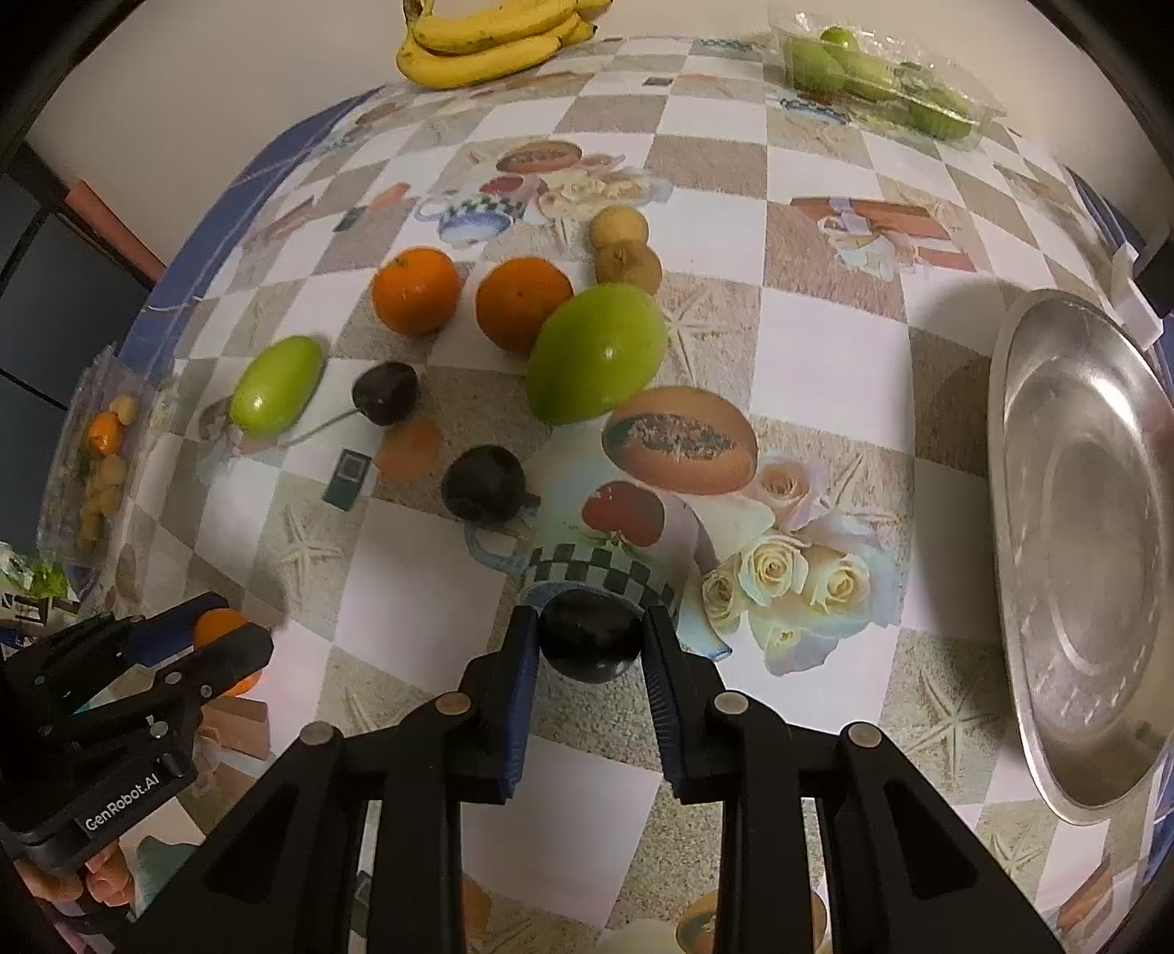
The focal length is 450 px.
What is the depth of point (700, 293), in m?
0.165
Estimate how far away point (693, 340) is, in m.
0.160
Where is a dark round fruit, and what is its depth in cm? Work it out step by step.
Position in the image: (588, 634)
Edges: (576, 679), (601, 593)
Size in pixels = √((601 - 576)² + (679 - 593)²) = 90 px
Real size ≈ 2.4 cm
Distance = focal length · real size / size in pixels = 450 · 2.4 / 90 = 12.0 cm
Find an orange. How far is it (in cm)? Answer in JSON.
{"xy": [519, 293], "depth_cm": 14.5}
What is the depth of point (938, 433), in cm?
13.2
